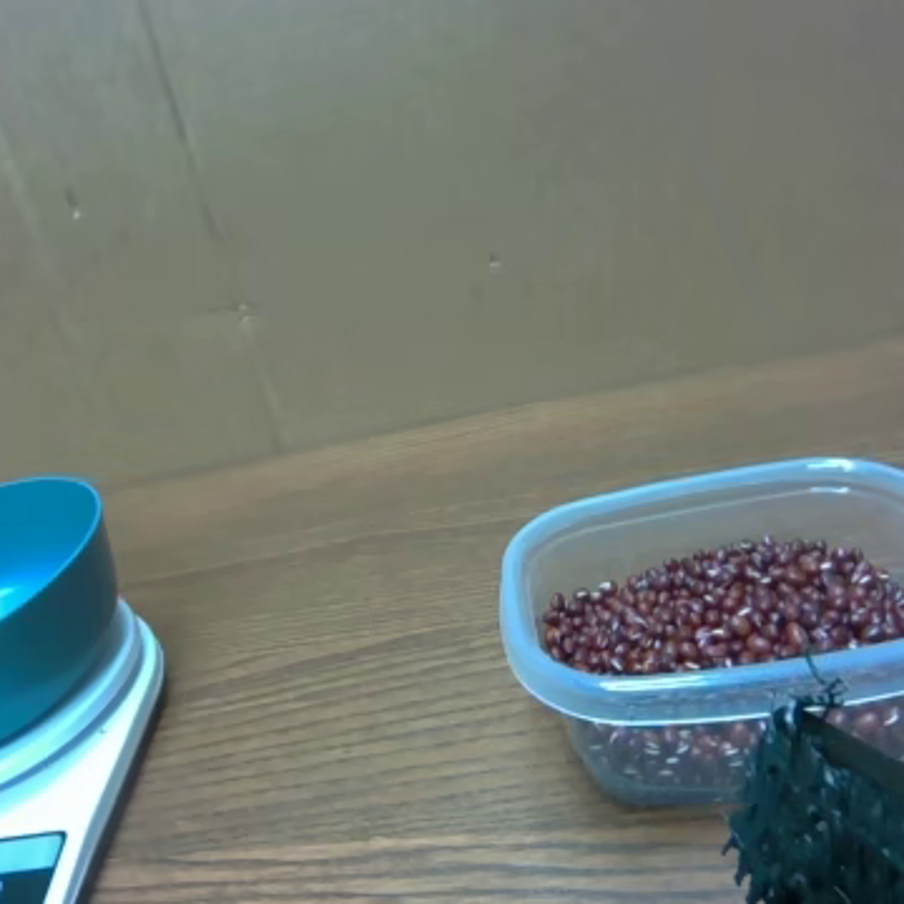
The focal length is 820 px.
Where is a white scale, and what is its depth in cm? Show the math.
Pixel: (43, 789)
Endpoints: (4, 743), (123, 790)
Size in pixels = sqrt((123 - 4)**2 + (790 - 743)**2) = 128 px
Real size ~ 5.6 cm
Depth = focal length * real size / size in pixels = 820 * 5.6 / 128 = 35.9 cm
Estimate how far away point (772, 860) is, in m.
0.09
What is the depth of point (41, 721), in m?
0.36
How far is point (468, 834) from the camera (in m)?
0.30
